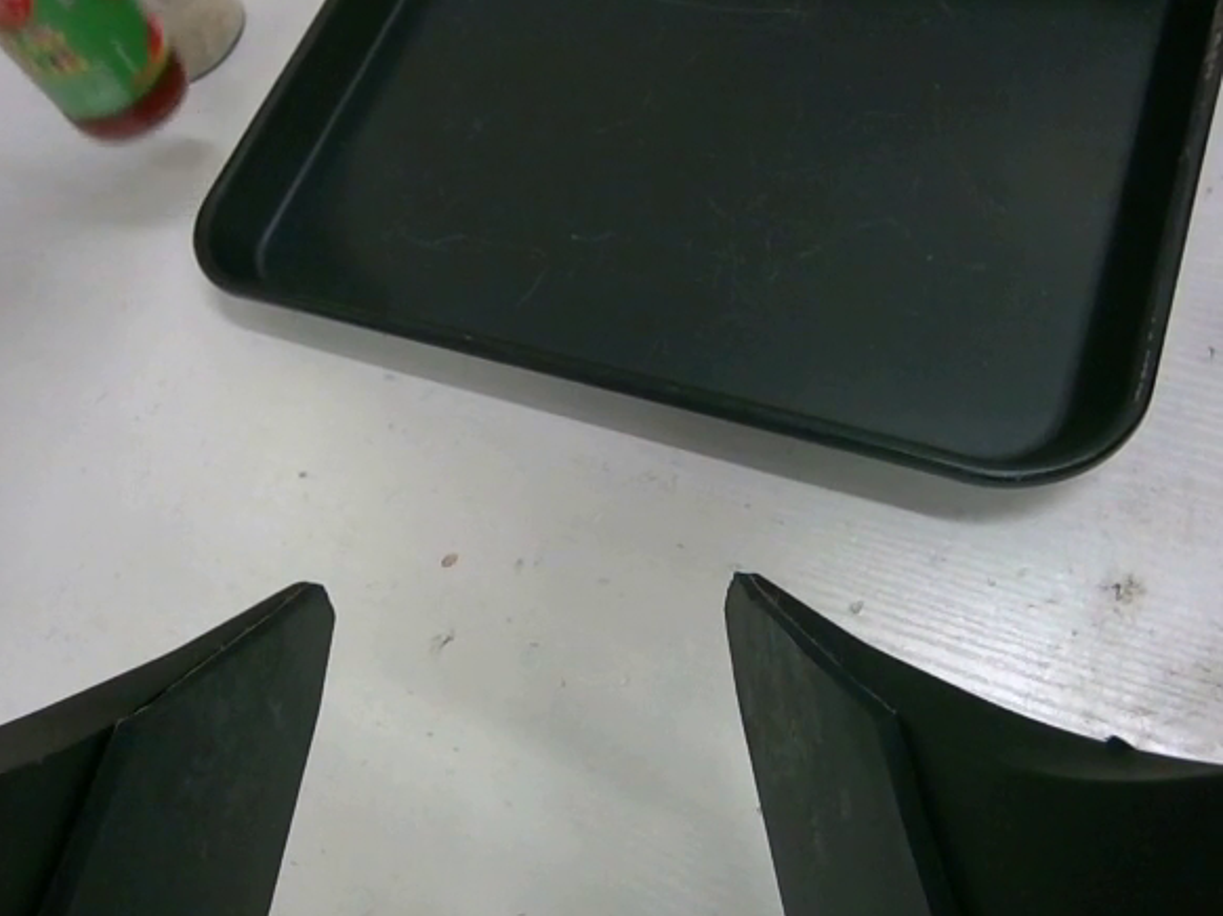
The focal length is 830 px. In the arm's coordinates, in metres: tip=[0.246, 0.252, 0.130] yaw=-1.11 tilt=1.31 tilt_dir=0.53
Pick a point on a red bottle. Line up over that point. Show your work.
Red bottle: at (80, 36)
Spot straight below the gripper: (635, 704)
Offset right in the image ≈ -0.176 m
Offset up in the image ≈ 0.234 m
Image right, in the arm's axes = (cos(yaw), sin(yaw)) = (cos(-1.11), sin(-1.11)) = (0.445, -0.896)
Image up, in the arm's axes = (-sin(yaw), cos(yaw)) = (0.896, 0.445)
Move = offset right * image right + offset up * image up = -0.176 * (0.445, -0.896) + 0.234 * (0.896, 0.445) = (0.131, 0.262) m
Goal = tip + move = (0.246, 0.252) + (0.131, 0.262) = (0.377, 0.514) m
Distance to move = sqrt(0.131^2 + 0.262^2) = 0.293 m
Lined up to begin with (within 0.02 m)? 0.293 >= 0.02, so no
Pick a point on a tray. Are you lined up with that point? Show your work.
Tray: at (871, 215)
Spot straight below the gripper: (635, 704)
Offset right in the image ≈ 0.093 m
Offset up in the image ≈ 0.159 m
Image right, in the arm's axes = (cos(yaw), sin(yaw)) = (cos(-1.11), sin(-1.11)) = (0.445, -0.896)
Image up, in the arm's axes = (-sin(yaw), cos(yaw)) = (0.896, 0.445)
Move = offset right * image right + offset up * image up = 0.093 * (0.445, -0.896) + 0.159 * (0.896, 0.445) = (0.184, -0.013) m
Goal = tip + move = (0.246, 0.252) + (0.184, -0.013) = (0.430, 0.239) m
Distance to move = sqrt(0.184^2 + (-0.013)^2) = 0.184 m
Lined up (within 0.02 m)? 0.184 >= 0.02, so no
